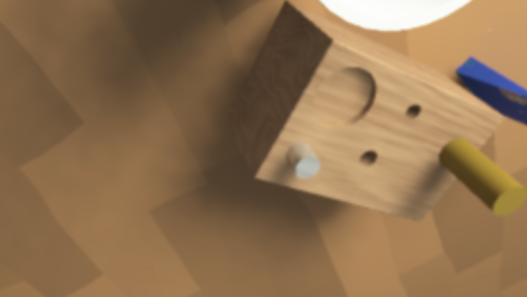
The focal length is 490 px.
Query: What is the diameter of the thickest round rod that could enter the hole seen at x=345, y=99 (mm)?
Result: roughly 29 millimetres
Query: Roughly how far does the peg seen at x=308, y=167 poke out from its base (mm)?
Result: roughly 12 millimetres
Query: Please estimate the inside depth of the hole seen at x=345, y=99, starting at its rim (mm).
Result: roughly 4 millimetres
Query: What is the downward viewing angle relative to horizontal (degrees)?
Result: roughly 53 deg
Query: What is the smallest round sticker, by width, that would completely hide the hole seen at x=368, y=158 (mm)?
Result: roughly 9 millimetres
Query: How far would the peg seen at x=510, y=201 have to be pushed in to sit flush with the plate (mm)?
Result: roughly 41 millimetres
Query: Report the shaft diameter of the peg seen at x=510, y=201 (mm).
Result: roughly 16 millimetres
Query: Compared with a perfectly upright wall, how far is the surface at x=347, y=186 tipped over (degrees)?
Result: roughly 90 deg
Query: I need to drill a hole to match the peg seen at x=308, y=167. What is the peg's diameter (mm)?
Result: roughly 11 millimetres
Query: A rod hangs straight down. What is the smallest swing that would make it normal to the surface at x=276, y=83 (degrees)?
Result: roughly 90 deg
